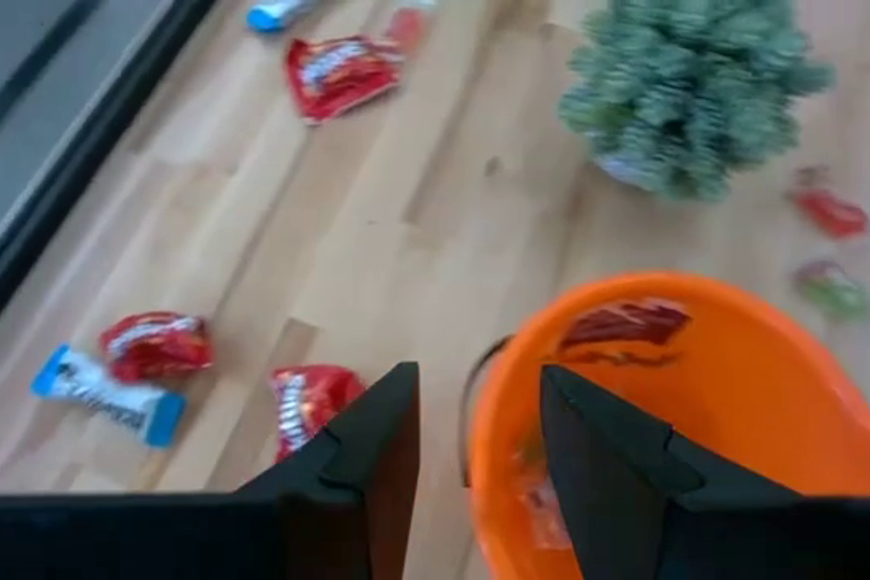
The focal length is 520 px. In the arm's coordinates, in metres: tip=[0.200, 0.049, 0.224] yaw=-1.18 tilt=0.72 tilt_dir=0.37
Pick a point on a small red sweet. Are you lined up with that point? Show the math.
Small red sweet: at (840, 216)
Spot straight below the gripper: (446, 462)
Gap right in the image ≈ 0.291 m
Gap up in the image ≈ 0.169 m
Image right, in the arm's axes = (cos(yaw), sin(yaw)) = (cos(-1.18), sin(-1.18)) = (0.381, -0.925)
Image up, in the arm's axes = (-sin(yaw), cos(yaw)) = (0.925, 0.381)
Move = gap right * image right + gap up * image up = 0.291 * (0.381, -0.925) + 0.169 * (0.925, 0.381) = (0.267, -0.205) m
Target = tip + move = (0.200, 0.049) + (0.267, -0.205) = (0.467, -0.156) m
Distance to move = sqrt(0.267^2 + (-0.205)^2) = 0.337 m
Lined up (within 0.02 m)? 0.337 >= 0.02, so no
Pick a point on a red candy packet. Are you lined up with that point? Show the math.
Red candy packet: at (318, 389)
Spot straight below the gripper: (446, 462)
Gap right in the image ≈ -0.079 m
Gap up in the image ≈ 0.040 m
Image right, in the arm's axes = (cos(yaw), sin(yaw)) = (cos(-1.18), sin(-1.18)) = (0.381, -0.925)
Image up, in the arm's axes = (-sin(yaw), cos(yaw)) = (0.925, 0.381)
Move = gap right * image right + gap up * image up = -0.079 * (0.381, -0.925) + 0.040 * (0.925, 0.381) = (0.007, 0.088) m
Target = tip + move = (0.200, 0.049) + (0.007, 0.088) = (0.207, 0.137) m
Distance to move = sqrt(0.007^2 + 0.088^2) = 0.088 m
Lined up (within 0.02 m)? 0.088 >= 0.02, so no
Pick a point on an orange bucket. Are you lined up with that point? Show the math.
Orange bucket: at (725, 371)
Spot straight below the gripper: (446, 462)
Gap right in the image ≈ 0.136 m
Gap up in the image ≈ 0.036 m
Image right, in the arm's axes = (cos(yaw), sin(yaw)) = (cos(-1.18), sin(-1.18)) = (0.381, -0.925)
Image up, in the arm's axes = (-sin(yaw), cos(yaw)) = (0.925, 0.381)
Move = gap right * image right + gap up * image up = 0.136 * (0.381, -0.925) + 0.036 * (0.925, 0.381) = (0.085, -0.112) m
Target = tip + move = (0.200, 0.049) + (0.085, -0.112) = (0.285, -0.063) m
Distance to move = sqrt(0.085^2 + (-0.112)^2) = 0.141 m
Lined up (within 0.02 m)? 0.141 >= 0.02, so no
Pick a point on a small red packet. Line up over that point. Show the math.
Small red packet: at (157, 345)
Spot straight below the gripper: (446, 462)
Gap right in the image ≈ -0.178 m
Gap up in the image ≈ 0.066 m
Image right, in the arm's axes = (cos(yaw), sin(yaw)) = (cos(-1.18), sin(-1.18)) = (0.381, -0.925)
Image up, in the arm's axes = (-sin(yaw), cos(yaw)) = (0.925, 0.381)
Move = gap right * image right + gap up * image up = -0.178 * (0.381, -0.925) + 0.066 * (0.925, 0.381) = (-0.007, 0.190) m
Target = tip + move = (0.200, 0.049) + (-0.007, 0.190) = (0.193, 0.239) m
Distance to move = sqrt((-0.007)^2 + 0.190^2) = 0.190 m
Lined up already (within 0.02 m)? 0.190 >= 0.02, so no
